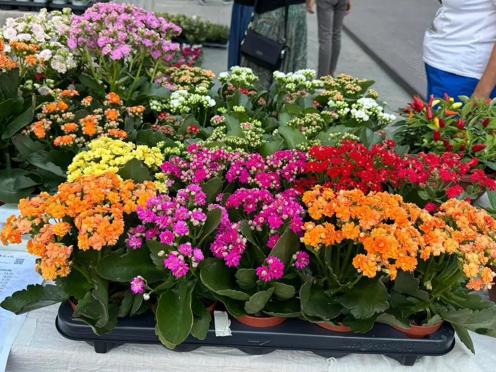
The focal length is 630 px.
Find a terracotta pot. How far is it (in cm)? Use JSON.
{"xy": [419, 330], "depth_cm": 88.7}
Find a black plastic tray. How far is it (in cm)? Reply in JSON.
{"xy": [267, 338], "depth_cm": 88.9}
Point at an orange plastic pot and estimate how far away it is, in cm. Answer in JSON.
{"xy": [260, 321], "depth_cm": 89.1}
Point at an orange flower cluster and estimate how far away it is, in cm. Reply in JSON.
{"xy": [85, 127], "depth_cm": 109.7}
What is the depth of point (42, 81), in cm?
131.1
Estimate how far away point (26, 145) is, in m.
1.135
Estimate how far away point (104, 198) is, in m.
0.858
